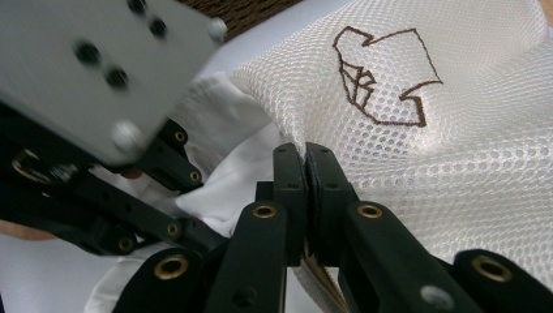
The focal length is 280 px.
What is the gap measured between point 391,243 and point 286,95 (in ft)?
0.35

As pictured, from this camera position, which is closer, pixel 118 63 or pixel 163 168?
pixel 118 63

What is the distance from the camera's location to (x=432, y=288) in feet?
0.16

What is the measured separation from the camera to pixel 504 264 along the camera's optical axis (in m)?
0.06

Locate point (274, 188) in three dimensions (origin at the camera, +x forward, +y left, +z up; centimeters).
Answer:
(8.2, 0.0, -0.9)

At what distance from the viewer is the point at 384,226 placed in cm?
6.6

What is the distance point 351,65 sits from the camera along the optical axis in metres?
0.18

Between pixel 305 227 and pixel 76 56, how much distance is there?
0.08 metres

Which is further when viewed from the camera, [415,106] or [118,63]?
[415,106]

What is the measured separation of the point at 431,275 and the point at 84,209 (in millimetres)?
121

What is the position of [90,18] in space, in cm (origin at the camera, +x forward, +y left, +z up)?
(7.5, 5.0, 3.7)

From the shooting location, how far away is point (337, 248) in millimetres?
82

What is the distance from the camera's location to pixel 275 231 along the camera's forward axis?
0.06 metres

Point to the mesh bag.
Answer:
(418, 150)

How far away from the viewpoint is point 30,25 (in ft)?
0.21

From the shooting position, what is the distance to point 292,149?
0.394 feet

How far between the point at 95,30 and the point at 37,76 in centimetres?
2.0

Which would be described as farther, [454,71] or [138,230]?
[454,71]
